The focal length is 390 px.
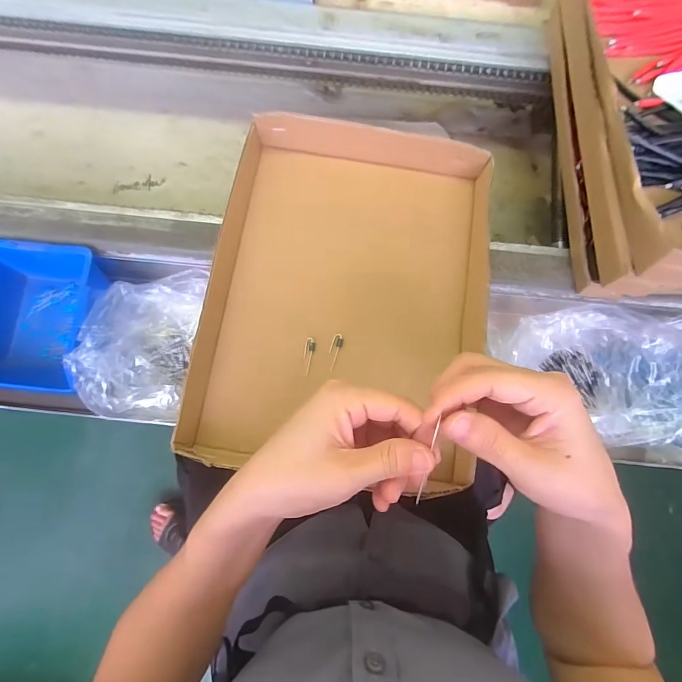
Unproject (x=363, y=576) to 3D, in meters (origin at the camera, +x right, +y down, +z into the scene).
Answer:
(0.022, 0.227, 0.369)

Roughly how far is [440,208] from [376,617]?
358 millimetres

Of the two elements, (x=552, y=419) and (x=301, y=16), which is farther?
(x=301, y=16)

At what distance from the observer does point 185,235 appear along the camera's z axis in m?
0.390

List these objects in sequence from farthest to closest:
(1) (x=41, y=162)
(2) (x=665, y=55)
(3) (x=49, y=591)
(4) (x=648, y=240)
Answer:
1. (3) (x=49, y=591)
2. (1) (x=41, y=162)
3. (2) (x=665, y=55)
4. (4) (x=648, y=240)

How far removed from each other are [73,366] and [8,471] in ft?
3.249

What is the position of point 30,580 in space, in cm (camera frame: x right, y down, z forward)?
(-80.2, 62.4, 100.7)

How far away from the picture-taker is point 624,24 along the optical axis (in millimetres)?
371

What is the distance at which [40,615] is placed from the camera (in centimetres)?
100.2

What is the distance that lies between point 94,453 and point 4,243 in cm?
87.4

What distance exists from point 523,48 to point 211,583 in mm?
572

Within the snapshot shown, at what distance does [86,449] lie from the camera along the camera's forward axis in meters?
1.057

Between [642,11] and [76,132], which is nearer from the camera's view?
[642,11]

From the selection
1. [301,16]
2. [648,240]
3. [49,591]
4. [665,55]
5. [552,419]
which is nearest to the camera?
[552,419]

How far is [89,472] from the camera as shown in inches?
41.96

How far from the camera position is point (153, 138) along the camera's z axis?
20.91 inches

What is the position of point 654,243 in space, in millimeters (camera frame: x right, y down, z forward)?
(219, -67, 275)

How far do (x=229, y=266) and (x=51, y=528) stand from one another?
3.588ft

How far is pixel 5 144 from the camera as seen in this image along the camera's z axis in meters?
0.516

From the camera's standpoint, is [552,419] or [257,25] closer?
[552,419]

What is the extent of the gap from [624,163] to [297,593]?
1.511ft

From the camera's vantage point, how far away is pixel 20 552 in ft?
3.308

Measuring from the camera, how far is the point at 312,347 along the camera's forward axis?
35.1 cm
